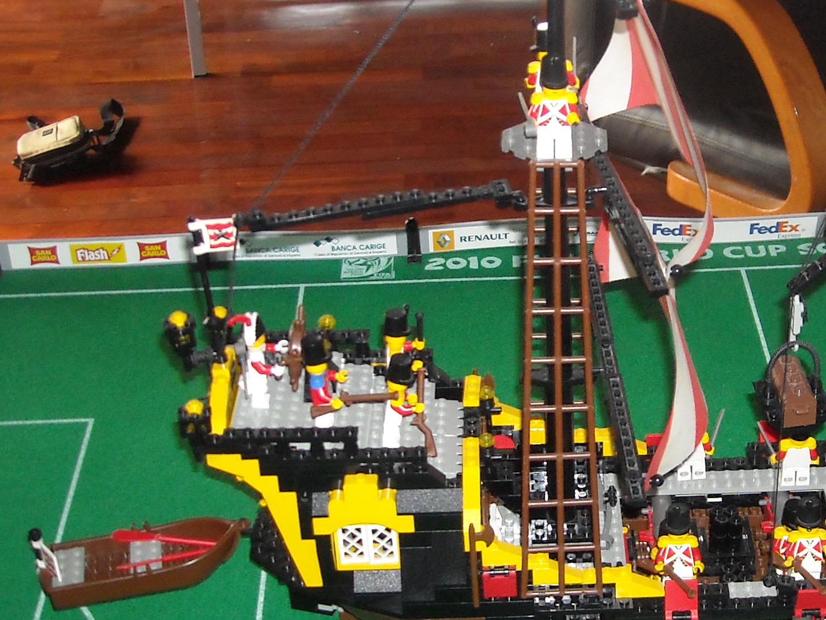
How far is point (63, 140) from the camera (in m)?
3.041
